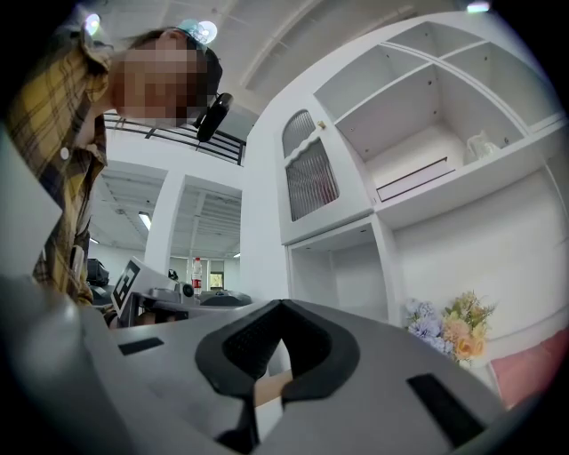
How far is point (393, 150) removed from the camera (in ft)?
1.28

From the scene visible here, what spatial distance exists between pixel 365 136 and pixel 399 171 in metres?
0.18

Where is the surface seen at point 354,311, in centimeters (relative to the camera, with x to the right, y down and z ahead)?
(26.4, 31.7, 43.2)

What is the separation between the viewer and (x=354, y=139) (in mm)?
390

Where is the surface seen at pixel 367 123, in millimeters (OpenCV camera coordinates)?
(264, -335, 325)

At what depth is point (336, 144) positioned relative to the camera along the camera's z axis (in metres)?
0.32

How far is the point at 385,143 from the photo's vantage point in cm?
38.6

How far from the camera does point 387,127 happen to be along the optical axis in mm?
324

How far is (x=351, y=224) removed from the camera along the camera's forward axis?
28.1 centimetres

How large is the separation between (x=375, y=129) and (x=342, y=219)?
1.194 feet

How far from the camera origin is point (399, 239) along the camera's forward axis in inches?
14.17

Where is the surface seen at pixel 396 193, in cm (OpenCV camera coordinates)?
(21.3, -6.8, 21.1)

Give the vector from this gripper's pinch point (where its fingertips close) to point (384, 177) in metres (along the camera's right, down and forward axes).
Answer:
(0.382, -0.247, 0.315)

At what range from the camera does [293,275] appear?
404 mm

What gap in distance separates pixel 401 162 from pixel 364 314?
57.2 centimetres

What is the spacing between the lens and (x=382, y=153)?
1.397ft

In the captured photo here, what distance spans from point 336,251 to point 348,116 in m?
0.49

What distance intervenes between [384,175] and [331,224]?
35.1 cm
